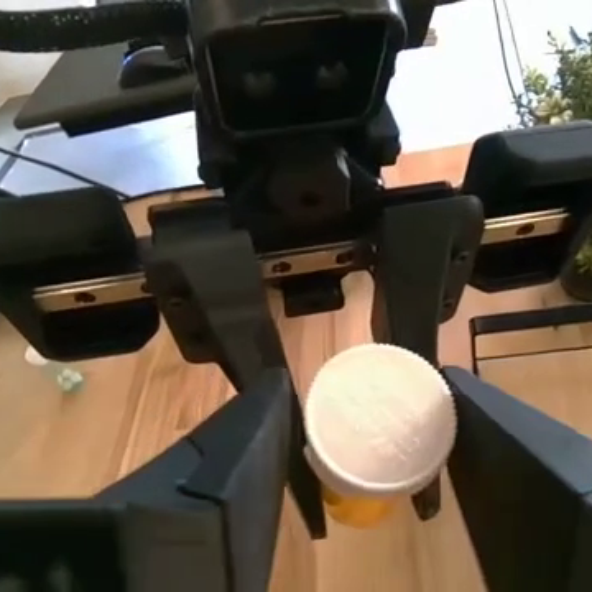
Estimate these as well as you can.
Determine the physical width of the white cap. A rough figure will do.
Approx. 25 millimeters
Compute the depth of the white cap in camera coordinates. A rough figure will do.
Approx. 90 millimeters
